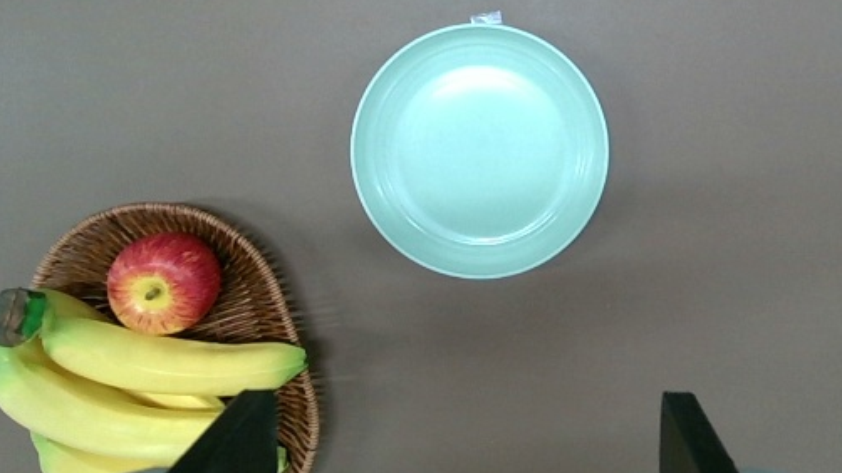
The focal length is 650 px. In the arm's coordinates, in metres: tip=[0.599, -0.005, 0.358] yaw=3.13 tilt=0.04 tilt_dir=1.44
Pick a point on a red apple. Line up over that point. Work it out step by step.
Red apple: at (161, 282)
Where the gripper would land: (501, 179)
Gap right in the image: about -0.243 m
Gap up in the image: about -0.059 m
Image right, in the arm's axes = (cos(yaw), sin(yaw)) = (cos(3.13), sin(3.13)) = (-1.000, 0.012)
Image up, in the arm's axes = (-sin(yaw), cos(yaw)) = (-0.012, -1.000)
Move = gap right * image right + gap up * image up = -0.243 * (-1.000, 0.012) + (-0.059) * (-0.012, -1.000) = (0.244, 0.056) m
Goal = tip + move = (0.599, -0.005) + (0.244, 0.056) = (0.843, 0.051) m
Length of the move = sqrt(0.244^2 + 0.056^2) = 0.250 m
Lined up to begin with (within 0.02 m)? 0.250 >= 0.02, so no
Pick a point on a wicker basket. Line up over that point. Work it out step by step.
Wicker basket: at (173, 217)
Where the gripper would land: (501, 179)
Gap right in the image: about -0.253 m
Gap up in the image: about -0.020 m
Image right, in the arm's axes = (cos(yaw), sin(yaw)) = (cos(3.13), sin(3.13)) = (-1.000, 0.012)
Image up, in the arm's axes = (-sin(yaw), cos(yaw)) = (-0.012, -1.000)
Move = gap right * image right + gap up * image up = -0.253 * (-1.000, 0.012) + (-0.020) * (-0.012, -1.000) = (0.253, 0.017) m
Goal = tip + move = (0.599, -0.005) + (0.253, 0.017) = (0.852, 0.012) m
Length of the move = sqrt(0.253^2 + 0.017^2) = 0.254 m
Lined up to begin with (within 0.02 m)? 0.254 >= 0.02, so no
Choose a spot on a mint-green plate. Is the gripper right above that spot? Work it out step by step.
Mint-green plate: at (482, 155)
Where the gripper would land: (501, 179)
Gap right in the image: about -0.015 m
Gap up in the image: about 0.020 m
Image right, in the arm's axes = (cos(yaw), sin(yaw)) = (cos(3.13), sin(3.13)) = (-1.000, 0.012)
Image up, in the arm's axes = (-sin(yaw), cos(yaw)) = (-0.012, -1.000)
Move = gap right * image right + gap up * image up = -0.015 * (-1.000, 0.012) + 0.020 * (-0.012, -1.000) = (0.015, -0.020) m
Goal = tip + move = (0.599, -0.005) + (0.015, -0.020) = (0.614, -0.025) m
Length of the move = sqrt(0.015^2 + (-0.020)^2) = 0.025 m
Lined up (within 0.02 m)? 0.025 >= 0.02, so no
